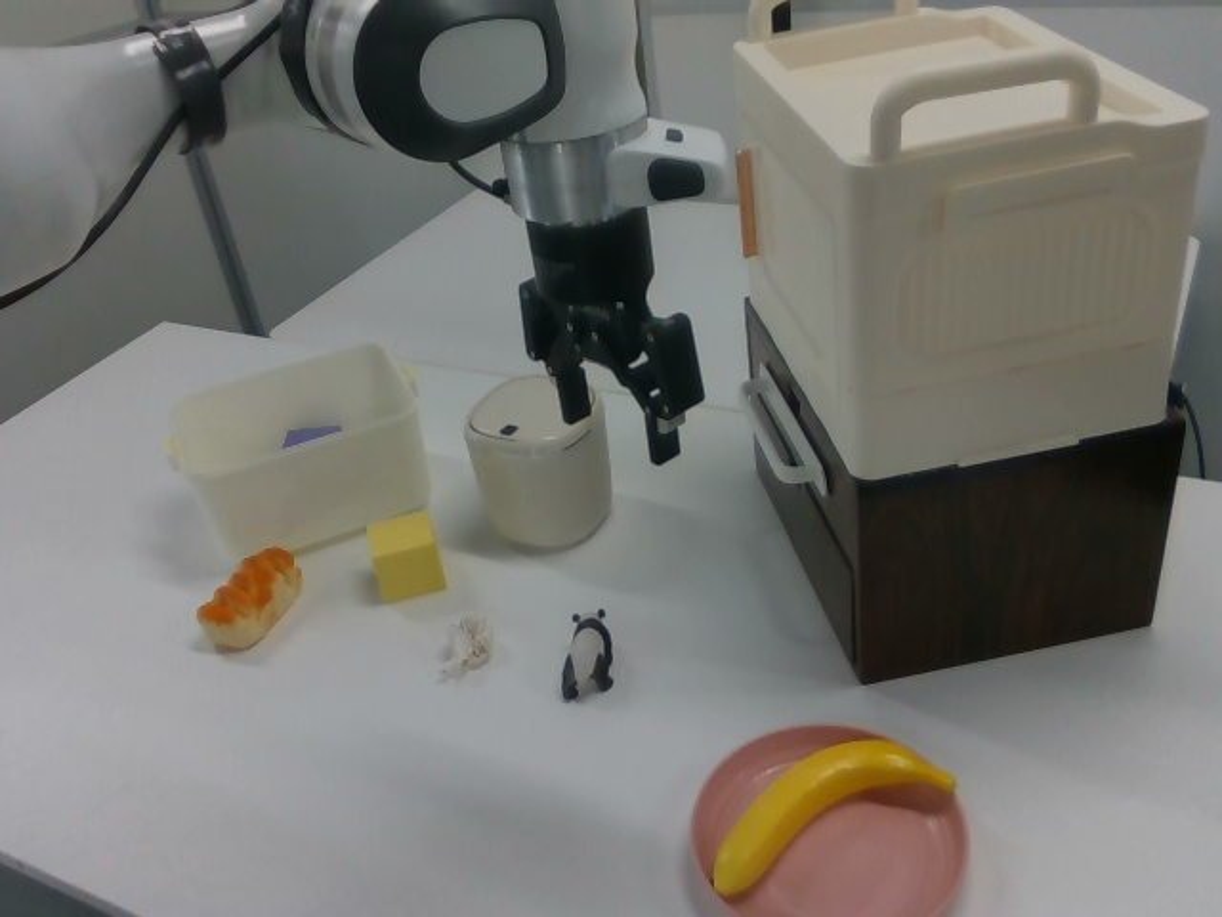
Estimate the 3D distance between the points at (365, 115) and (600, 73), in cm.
13.3
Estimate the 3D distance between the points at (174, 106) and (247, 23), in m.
0.062
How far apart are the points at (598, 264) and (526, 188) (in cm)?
6.1
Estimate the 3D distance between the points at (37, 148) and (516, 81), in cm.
22.3
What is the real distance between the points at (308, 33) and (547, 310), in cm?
24.3
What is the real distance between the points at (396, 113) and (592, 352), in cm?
22.4
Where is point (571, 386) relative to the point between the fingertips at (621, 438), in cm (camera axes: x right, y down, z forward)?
-3.4, -3.6, 1.3
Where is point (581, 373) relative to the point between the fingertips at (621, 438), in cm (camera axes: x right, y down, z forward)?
-2.8, -4.5, 1.5
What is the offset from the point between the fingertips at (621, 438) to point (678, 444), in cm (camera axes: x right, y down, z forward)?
3.6, 0.4, -4.3
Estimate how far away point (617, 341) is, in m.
0.717
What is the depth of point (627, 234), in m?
0.678
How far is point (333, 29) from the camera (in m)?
0.576
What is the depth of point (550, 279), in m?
0.695
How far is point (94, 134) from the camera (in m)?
0.546
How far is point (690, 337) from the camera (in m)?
0.696
